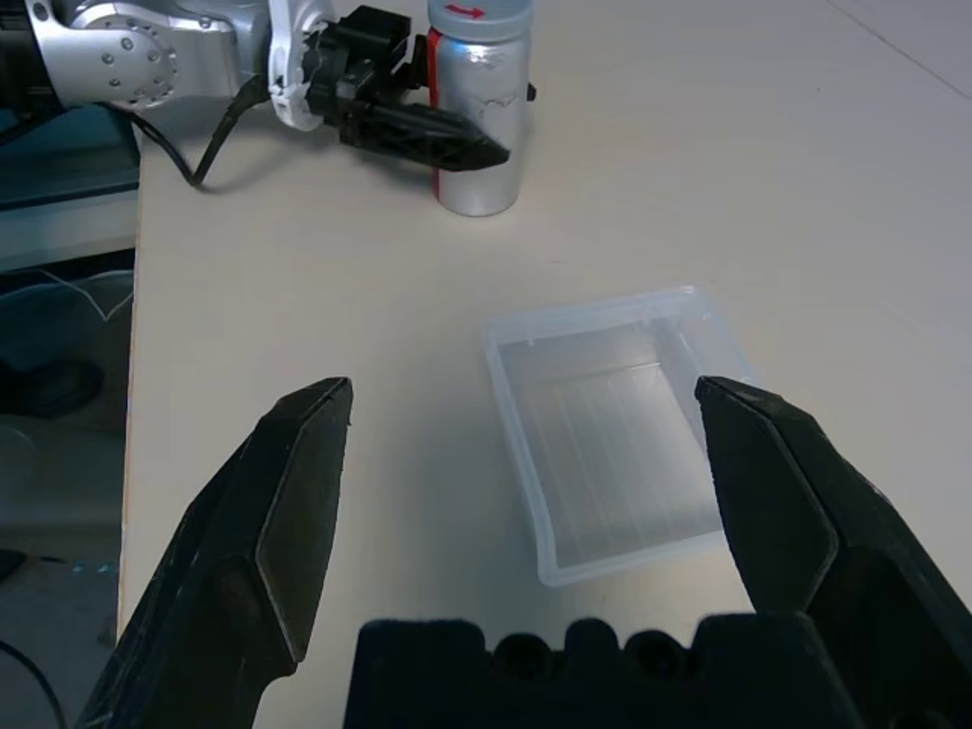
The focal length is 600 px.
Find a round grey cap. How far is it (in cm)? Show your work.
Position in the image: (488, 22)
Edges: (430, 21), (530, 21)
Span in pixels = 530 - 430 = 100 px
Actual span ≈ 5.0 cm
Distance from the camera = focal length · actual span / span in pixels = 600 · 5.0 / 100 = 30.0 cm
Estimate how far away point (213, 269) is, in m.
0.332
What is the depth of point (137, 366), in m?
0.286
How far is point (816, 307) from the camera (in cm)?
31.9
